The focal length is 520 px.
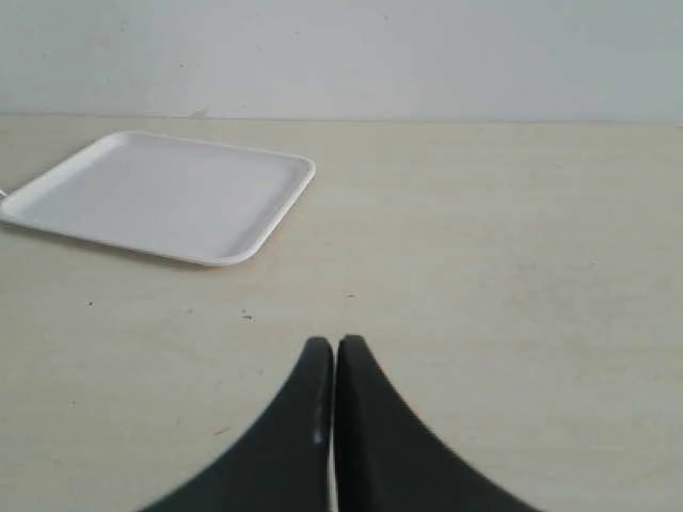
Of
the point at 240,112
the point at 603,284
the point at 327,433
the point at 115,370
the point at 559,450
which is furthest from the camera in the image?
the point at 240,112

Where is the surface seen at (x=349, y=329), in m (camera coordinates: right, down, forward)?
(0.007, 0.067, 0.371)

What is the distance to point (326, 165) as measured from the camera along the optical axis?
0.572m

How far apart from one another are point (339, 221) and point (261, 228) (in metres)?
0.071

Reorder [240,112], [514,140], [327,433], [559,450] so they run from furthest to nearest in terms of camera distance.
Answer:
[240,112] > [514,140] > [559,450] > [327,433]

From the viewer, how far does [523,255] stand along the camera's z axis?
1.432 ft

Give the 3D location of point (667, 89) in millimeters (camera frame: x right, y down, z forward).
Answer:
(381, -169, 617)

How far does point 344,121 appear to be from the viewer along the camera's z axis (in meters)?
0.671

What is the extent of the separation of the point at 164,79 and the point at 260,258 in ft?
1.133

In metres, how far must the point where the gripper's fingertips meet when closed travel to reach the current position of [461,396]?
0.227

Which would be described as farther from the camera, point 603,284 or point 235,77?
point 235,77

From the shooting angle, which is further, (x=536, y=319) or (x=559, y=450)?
(x=536, y=319)

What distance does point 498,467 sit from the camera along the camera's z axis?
0.286 metres

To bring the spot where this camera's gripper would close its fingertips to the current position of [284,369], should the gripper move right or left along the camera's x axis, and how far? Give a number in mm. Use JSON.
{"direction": "left", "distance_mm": 35}

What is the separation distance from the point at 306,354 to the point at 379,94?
58.3cm

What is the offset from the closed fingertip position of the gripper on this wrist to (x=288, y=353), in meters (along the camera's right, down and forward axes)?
(-0.034, 0.048, 0.233)

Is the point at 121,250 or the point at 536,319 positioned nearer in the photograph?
the point at 536,319

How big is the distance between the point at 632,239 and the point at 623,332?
0.121 m

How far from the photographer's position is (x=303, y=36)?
0.616 meters

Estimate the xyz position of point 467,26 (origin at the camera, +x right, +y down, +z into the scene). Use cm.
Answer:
(14.4, -23.3, 59.4)

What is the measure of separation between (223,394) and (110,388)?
72 millimetres

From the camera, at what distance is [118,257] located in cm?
44.2

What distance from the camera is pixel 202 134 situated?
641 mm

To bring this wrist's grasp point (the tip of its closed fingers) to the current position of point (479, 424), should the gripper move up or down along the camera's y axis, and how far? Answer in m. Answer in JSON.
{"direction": "down", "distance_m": 0.079}

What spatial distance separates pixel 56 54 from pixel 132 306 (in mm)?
428

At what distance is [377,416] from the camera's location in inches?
3.26

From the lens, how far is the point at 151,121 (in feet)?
2.229
